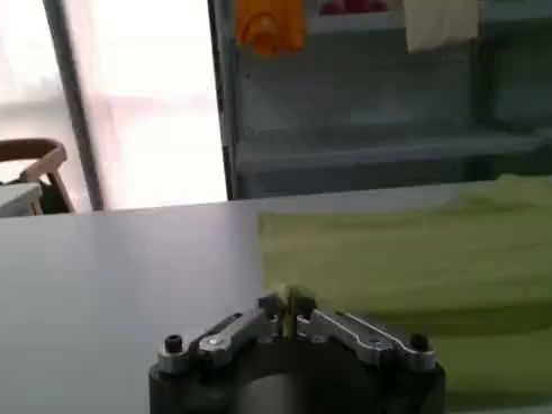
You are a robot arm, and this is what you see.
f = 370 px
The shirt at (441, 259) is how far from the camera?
Maybe 36.8 cm.
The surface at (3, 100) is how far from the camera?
Maybe 159.8 cm.
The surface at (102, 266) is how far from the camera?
Maybe 39.0 cm.
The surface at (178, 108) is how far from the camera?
Maybe 159.8 cm.
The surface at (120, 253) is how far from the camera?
Maybe 41.6 cm.
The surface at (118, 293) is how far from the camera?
Maybe 34.0 cm.
